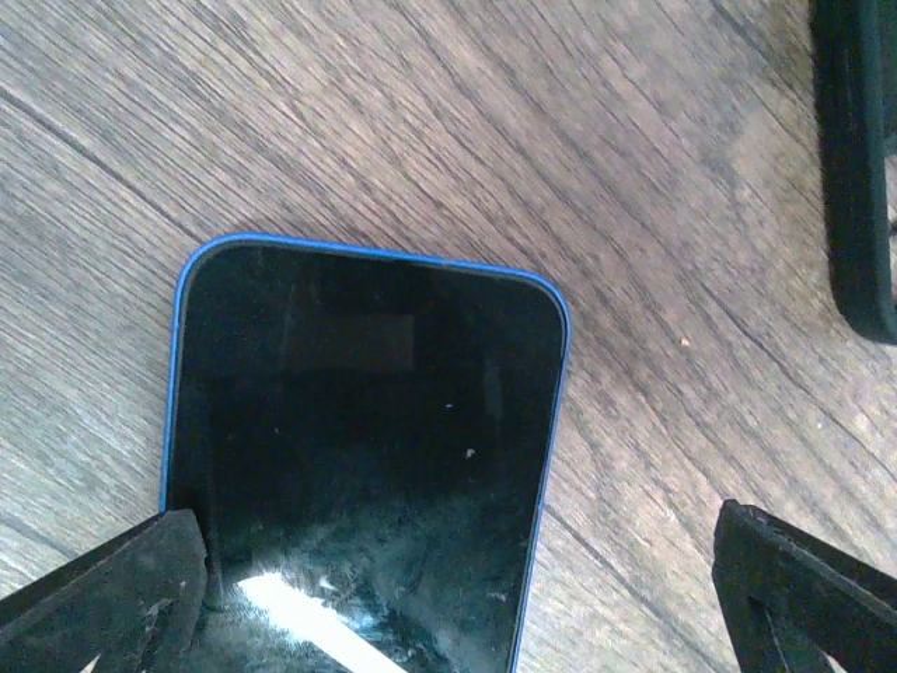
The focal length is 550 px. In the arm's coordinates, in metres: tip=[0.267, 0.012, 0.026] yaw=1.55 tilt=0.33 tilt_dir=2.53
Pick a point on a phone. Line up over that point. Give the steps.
Phone: at (366, 396)
Where the gripper would land: (445, 509)
Gap right in the image: about -0.014 m
Gap up in the image: about 0.024 m
Image right, in the arm's axes = (cos(yaw), sin(yaw)) = (cos(1.55), sin(1.55)) = (0.021, 1.000)
Image up, in the arm's axes = (-sin(yaw), cos(yaw)) = (-1.000, 0.021)
Move = gap right * image right + gap up * image up = -0.014 * (0.021, 1.000) + 0.024 * (-1.000, 0.021) = (-0.024, -0.013) m
New position = tip + move = (0.267, 0.012) + (-0.024, -0.013) = (0.243, -0.001) m
Length of the move = sqrt((-0.024)^2 + (-0.013)^2) = 0.027 m
Lined up before the move (within 0.02 m)? 0.027 >= 0.02, so no
